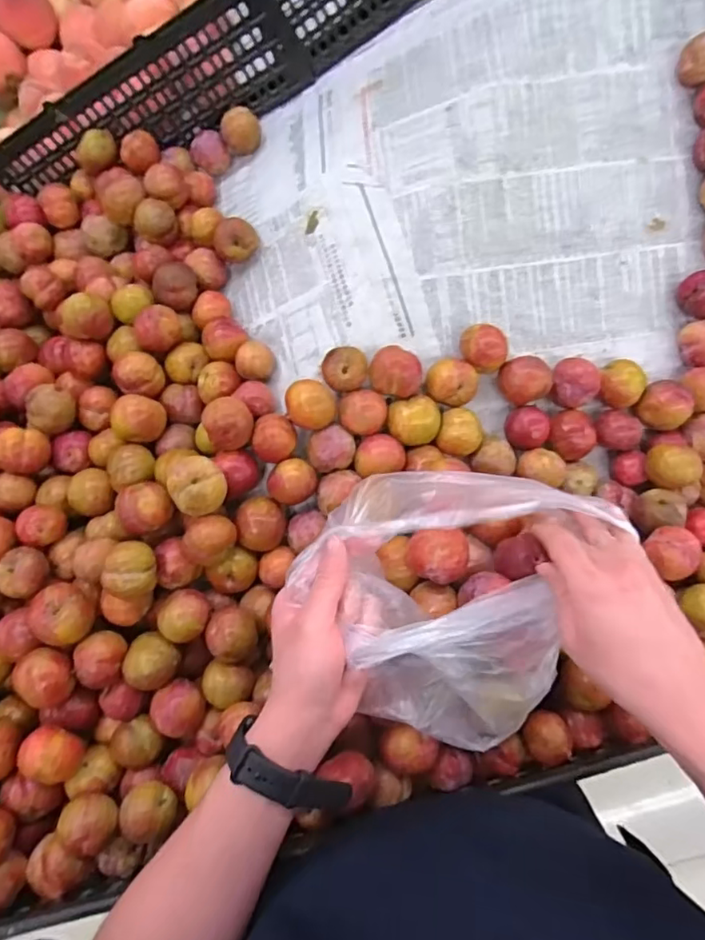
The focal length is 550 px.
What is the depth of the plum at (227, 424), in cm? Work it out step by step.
Edges: (228, 395), (228, 451)
True span ≈ 5.0 cm
Span in the image = 451 − 395 = 56 px
Depth = focal length × true span / span in the image = 550 × 5.0 / 56 = 49.1 cm
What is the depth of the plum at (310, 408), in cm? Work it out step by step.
Edges: (285, 405), (337, 405)
True span ≈ 4.7 cm
Span in the image = 337 − 285 = 52 px
Depth = focal length × true span / span in the image = 550 × 4.7 / 52 = 49.7 cm
